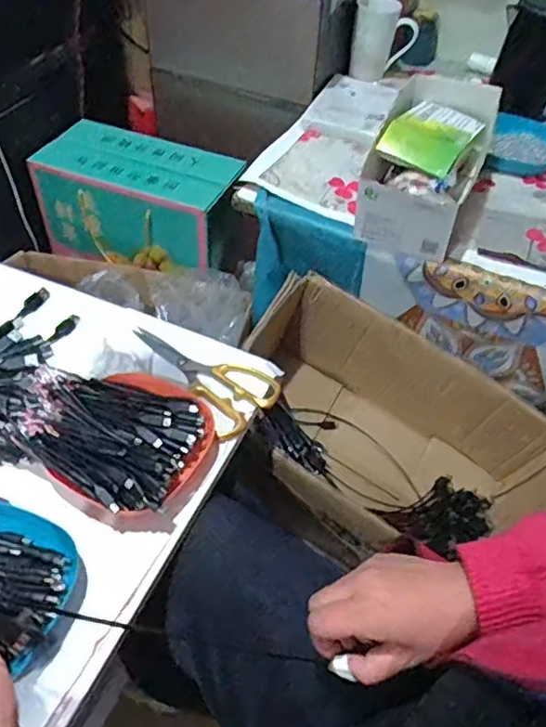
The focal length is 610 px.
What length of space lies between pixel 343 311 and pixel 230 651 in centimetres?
50.1

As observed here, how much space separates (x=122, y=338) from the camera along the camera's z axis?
2.188 ft

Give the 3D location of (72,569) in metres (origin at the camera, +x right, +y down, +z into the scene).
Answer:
(-0.158, 0.163, 0.485)

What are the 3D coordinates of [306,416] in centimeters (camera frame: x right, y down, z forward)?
(5.1, 8.0, 92.9)

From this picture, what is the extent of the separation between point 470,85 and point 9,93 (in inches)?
26.70

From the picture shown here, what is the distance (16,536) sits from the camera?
492 millimetres

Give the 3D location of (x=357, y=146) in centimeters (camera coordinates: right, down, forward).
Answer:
(12.4, -32.0, 89.5)

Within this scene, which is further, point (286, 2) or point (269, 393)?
point (286, 2)

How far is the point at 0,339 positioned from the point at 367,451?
536 mm

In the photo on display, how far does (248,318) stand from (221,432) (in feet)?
1.329

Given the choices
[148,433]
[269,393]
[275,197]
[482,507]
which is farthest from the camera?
[482,507]

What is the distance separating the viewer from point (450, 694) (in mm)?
319

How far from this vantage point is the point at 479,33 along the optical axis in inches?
39.43

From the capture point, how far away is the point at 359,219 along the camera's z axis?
0.760 meters

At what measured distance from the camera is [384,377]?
0.934m

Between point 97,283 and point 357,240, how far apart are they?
45.8cm

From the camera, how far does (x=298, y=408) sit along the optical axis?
0.927 meters

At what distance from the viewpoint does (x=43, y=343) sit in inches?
25.89

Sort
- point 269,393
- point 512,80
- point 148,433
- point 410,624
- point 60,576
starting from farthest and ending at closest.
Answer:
point 512,80
point 269,393
point 148,433
point 60,576
point 410,624

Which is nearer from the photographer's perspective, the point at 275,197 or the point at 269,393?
the point at 269,393

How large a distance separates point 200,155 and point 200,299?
25.2cm

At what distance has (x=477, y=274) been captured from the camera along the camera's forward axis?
0.751m

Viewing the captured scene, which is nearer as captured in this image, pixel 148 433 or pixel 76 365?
pixel 148 433
